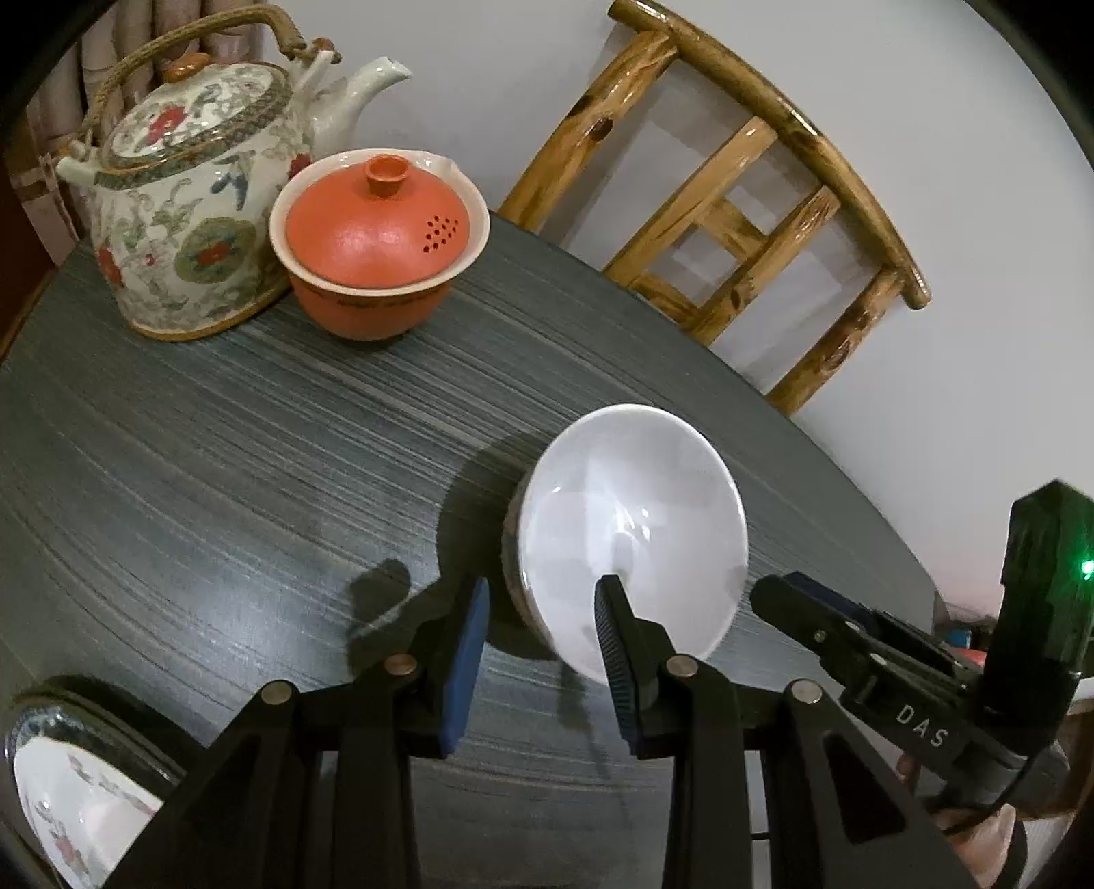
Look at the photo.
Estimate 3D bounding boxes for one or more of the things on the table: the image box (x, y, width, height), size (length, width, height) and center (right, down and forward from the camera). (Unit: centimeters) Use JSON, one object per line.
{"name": "orange lidded teapot", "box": [270, 149, 220, 191], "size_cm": [8.7, 8.2, 9.0], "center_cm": [-7.5, -8.6, 15.8]}

